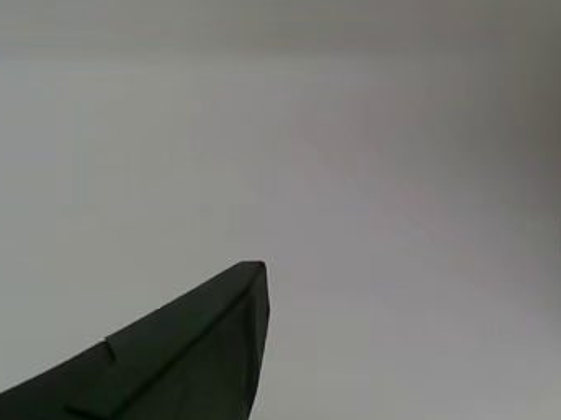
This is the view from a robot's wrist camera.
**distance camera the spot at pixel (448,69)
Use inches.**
approx. 12.4 inches

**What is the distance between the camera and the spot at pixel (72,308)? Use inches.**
approx. 13.6 inches

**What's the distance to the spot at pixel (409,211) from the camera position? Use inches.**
approx. 12.4 inches

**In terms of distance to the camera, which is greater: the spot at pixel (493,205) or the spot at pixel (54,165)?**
the spot at pixel (54,165)

